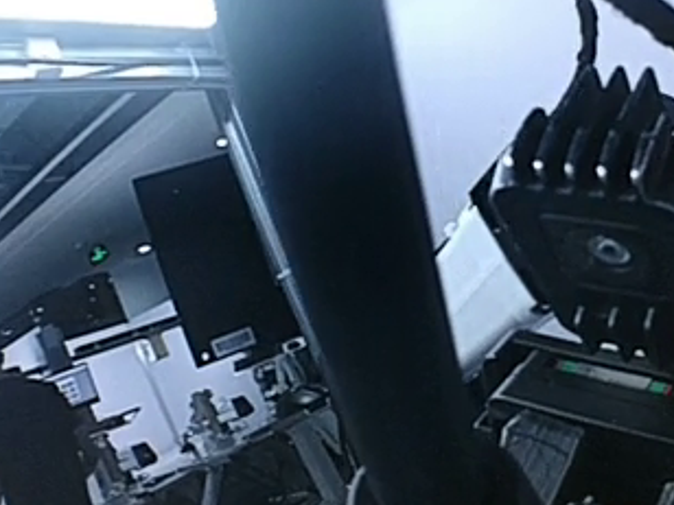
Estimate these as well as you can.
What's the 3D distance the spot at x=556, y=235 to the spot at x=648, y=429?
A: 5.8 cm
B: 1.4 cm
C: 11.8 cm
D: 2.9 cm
A
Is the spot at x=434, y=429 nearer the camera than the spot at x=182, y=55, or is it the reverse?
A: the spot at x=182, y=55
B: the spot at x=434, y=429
B
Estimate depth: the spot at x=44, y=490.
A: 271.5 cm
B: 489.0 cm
A
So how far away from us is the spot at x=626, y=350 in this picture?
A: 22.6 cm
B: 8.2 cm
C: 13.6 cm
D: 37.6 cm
C
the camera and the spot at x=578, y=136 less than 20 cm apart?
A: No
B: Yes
B
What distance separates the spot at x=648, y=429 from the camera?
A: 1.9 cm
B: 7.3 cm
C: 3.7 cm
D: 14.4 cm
D
